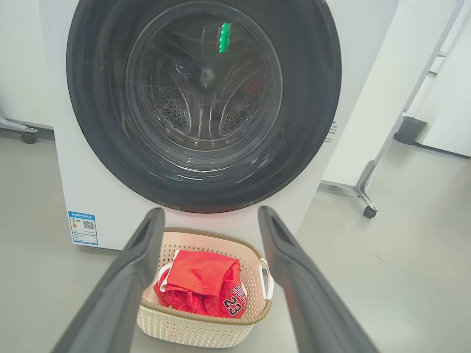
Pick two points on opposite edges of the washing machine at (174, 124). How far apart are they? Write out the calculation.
Physical size ~ 54.7 cm
Edge pixels: (53, 124), (345, 124)
Size in the image = 345 - 53 = 292 px
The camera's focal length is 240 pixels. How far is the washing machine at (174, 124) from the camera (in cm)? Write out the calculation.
Depth = focal length * physical size / size in the image = 240 * 54.7 / 292 = 45.0 cm
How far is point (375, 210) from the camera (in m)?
1.058
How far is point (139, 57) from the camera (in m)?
0.416
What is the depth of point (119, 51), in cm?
39.7
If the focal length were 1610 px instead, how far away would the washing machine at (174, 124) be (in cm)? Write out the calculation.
Depth = focal length * physical size / size in the image = 1610 * 54.7 / 292 = 301.6 cm
